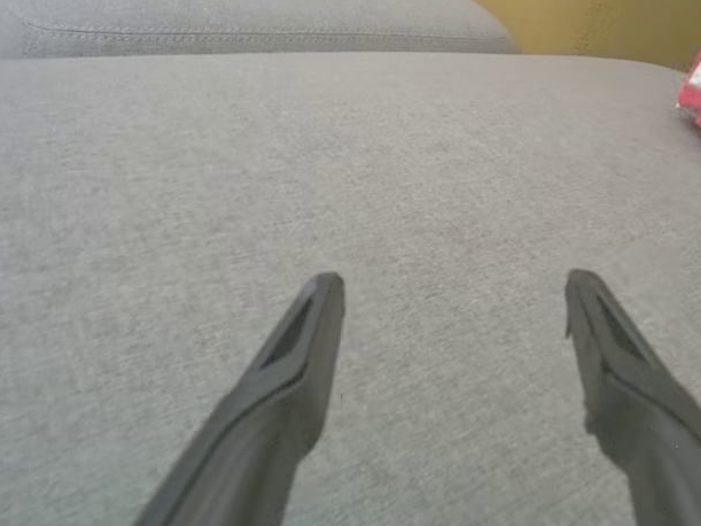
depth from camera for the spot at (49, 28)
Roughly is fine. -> About 48 cm.
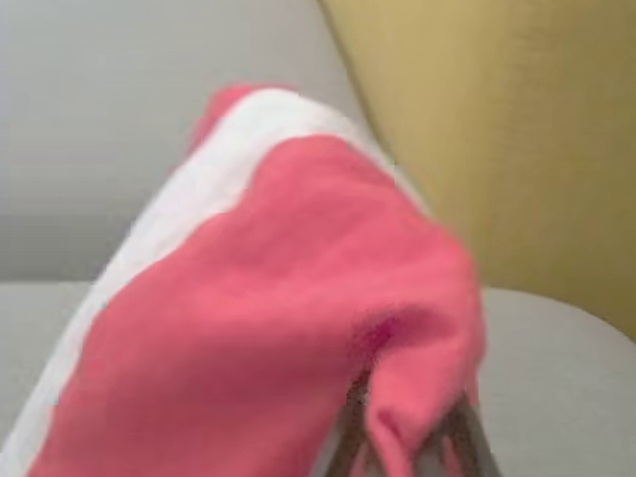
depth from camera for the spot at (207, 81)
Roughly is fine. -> About 68 cm.
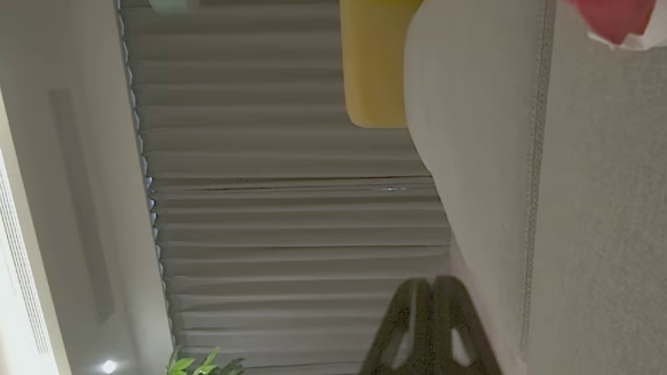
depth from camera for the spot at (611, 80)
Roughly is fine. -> About 25 cm.
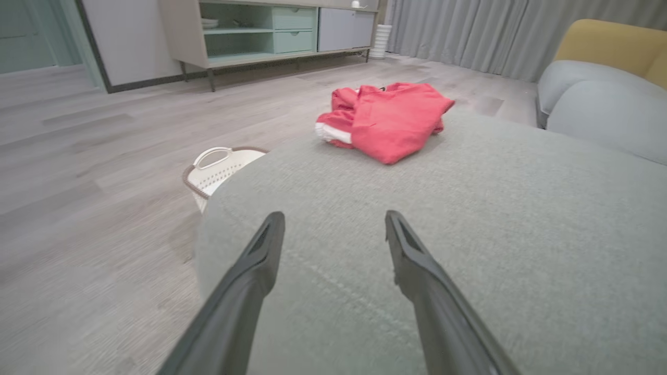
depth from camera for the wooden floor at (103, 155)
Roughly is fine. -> About 92 cm.
